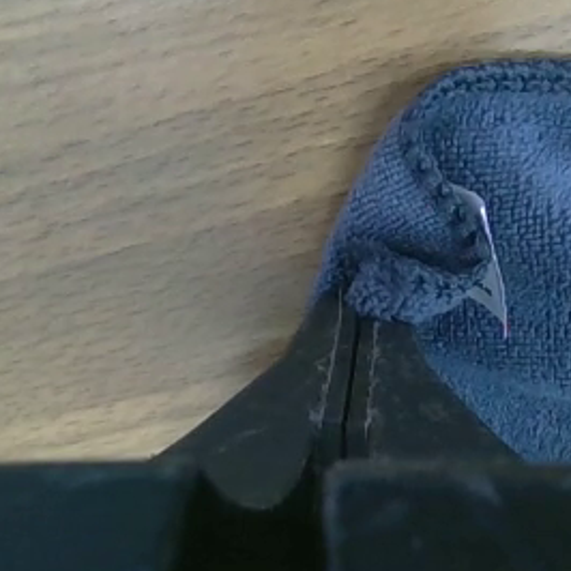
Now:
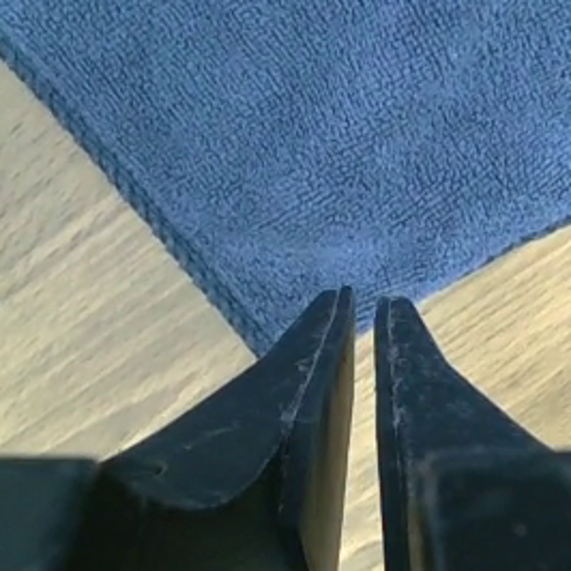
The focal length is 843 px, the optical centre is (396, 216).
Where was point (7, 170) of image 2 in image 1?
hidden
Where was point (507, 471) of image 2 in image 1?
on the gripper
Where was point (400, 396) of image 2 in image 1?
on the gripper
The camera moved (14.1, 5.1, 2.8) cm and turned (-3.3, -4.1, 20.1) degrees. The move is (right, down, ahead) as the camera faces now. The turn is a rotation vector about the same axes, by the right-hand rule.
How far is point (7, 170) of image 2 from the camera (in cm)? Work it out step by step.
In image 1: hidden, so can't triangulate
Estimated depth ~ 15.4 cm
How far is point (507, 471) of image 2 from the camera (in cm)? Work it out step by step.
In image 1: it moves with the camera, so can't triangulate
Estimated depth ~ 3.7 cm
